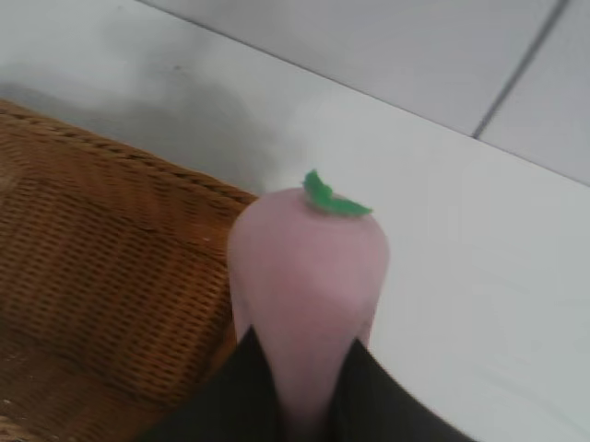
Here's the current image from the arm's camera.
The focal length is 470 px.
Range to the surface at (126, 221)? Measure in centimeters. Around 38.9 centimetres
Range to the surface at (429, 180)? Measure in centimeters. Around 40.0 centimetres
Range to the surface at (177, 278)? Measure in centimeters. Around 37.3 centimetres
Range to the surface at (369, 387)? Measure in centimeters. Around 7.9 centimetres
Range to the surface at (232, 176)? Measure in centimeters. Around 40.8 centimetres
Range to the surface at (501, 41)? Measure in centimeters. Around 32.1 centimetres
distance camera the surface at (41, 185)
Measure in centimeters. Around 39.7 centimetres
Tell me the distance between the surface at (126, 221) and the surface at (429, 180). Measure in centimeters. Around 25.4 centimetres
